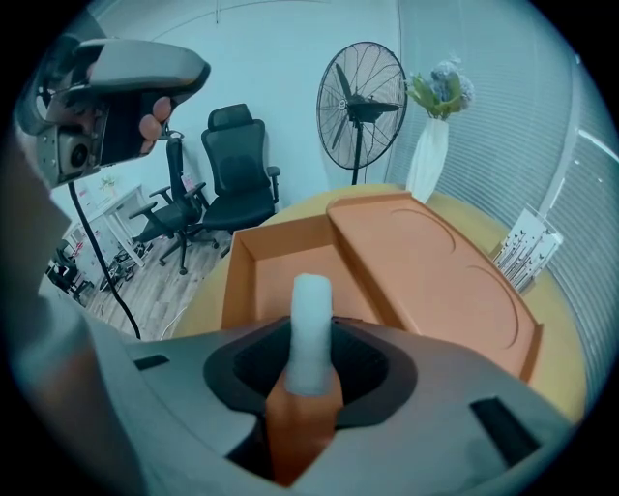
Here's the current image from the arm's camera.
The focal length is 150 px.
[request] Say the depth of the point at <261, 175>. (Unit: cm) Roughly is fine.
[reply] 113 centimeters.
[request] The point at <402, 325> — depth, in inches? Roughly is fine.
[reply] It's about 3 inches away.
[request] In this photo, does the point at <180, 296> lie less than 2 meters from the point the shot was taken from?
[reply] Yes
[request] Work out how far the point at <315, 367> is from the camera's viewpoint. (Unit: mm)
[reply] It's 93 millimeters away.
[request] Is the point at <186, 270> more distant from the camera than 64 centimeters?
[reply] Yes
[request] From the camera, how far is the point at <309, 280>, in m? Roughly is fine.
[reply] 0.12 meters, roughly.
